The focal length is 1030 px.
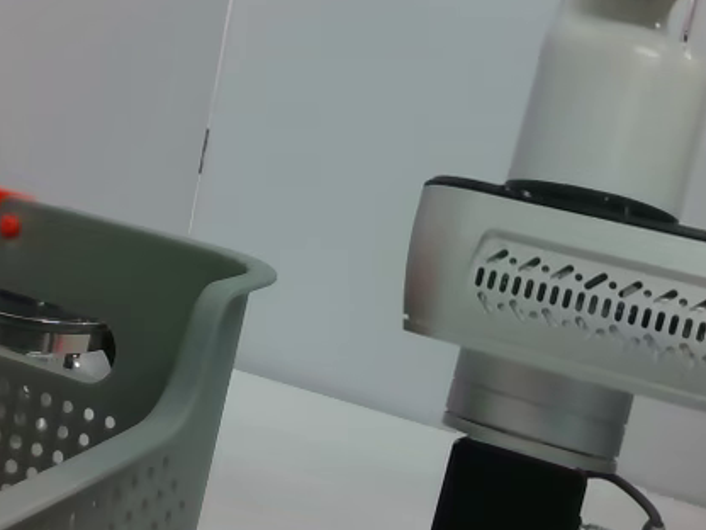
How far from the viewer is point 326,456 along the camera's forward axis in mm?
754

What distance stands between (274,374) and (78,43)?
356 mm

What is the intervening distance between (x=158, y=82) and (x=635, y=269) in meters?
0.545

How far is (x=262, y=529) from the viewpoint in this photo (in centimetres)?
60.9

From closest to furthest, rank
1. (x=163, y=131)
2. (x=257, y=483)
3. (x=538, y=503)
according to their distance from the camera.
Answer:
(x=538, y=503) → (x=257, y=483) → (x=163, y=131)

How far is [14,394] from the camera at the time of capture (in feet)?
1.326

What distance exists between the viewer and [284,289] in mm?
907

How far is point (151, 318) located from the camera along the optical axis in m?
0.380

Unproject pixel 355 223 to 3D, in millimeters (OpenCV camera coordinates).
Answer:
(2, -35, 879)

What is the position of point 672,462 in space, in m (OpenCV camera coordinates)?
(0.257, 0.159, 0.851)

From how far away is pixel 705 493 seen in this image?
84.7 cm

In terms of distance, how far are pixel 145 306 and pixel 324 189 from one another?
20.10 inches

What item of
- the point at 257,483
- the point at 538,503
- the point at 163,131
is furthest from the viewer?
the point at 163,131

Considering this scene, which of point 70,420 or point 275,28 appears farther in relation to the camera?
point 275,28

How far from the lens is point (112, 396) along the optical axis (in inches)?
15.32

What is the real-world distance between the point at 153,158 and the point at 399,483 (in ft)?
1.042

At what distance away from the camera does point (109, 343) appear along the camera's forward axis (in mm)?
568

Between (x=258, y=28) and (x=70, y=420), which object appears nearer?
(x=70, y=420)

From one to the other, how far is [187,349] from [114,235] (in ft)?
0.348

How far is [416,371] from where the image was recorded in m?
0.881

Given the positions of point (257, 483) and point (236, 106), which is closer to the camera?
point (257, 483)

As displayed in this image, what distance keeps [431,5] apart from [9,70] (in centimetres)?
35.4

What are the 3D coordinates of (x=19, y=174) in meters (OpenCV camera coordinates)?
(-0.215, -0.059, 0.659)
